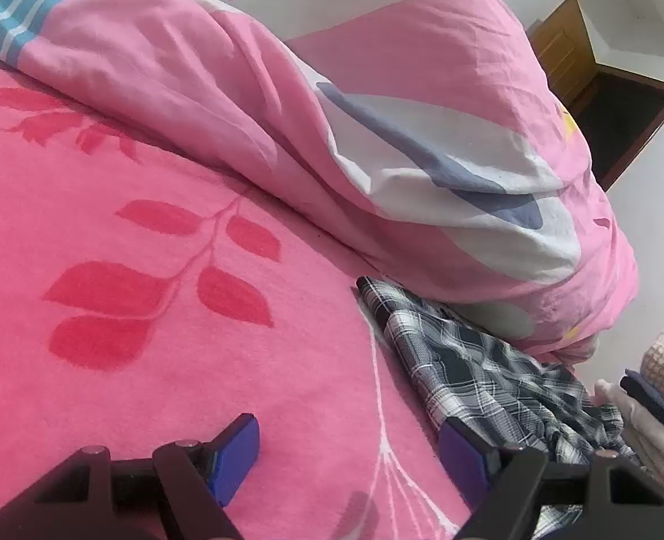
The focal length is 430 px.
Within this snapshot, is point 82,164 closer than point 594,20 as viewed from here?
Yes

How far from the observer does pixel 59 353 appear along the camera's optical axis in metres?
0.12

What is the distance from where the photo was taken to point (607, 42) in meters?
2.25

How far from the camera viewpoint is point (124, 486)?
8.1cm

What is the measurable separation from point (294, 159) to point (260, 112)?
0.05 metres

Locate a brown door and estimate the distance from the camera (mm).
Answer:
(567, 48), 2053 mm

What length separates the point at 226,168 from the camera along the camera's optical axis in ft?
1.12

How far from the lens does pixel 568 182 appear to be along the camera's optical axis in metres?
0.41

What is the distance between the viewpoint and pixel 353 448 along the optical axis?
7.36 inches

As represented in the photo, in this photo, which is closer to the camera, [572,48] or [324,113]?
[324,113]

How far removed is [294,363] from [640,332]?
5.949 feet

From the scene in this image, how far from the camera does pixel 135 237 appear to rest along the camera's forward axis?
0.672 ft

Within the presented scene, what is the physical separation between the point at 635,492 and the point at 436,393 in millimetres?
197

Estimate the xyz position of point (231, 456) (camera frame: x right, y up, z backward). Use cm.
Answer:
(-2.8, -5.0, -10.7)

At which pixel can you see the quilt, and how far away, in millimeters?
(345, 105), 337 millimeters

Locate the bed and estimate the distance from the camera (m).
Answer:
[59,220], 0.174 m

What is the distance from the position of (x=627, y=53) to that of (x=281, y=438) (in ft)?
10.70

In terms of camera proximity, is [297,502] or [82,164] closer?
[297,502]

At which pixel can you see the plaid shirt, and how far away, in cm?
[481,374], 33.5 cm

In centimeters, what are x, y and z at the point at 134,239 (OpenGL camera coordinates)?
(-10.1, 1.8, -20.4)

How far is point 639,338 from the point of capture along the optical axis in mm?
1436
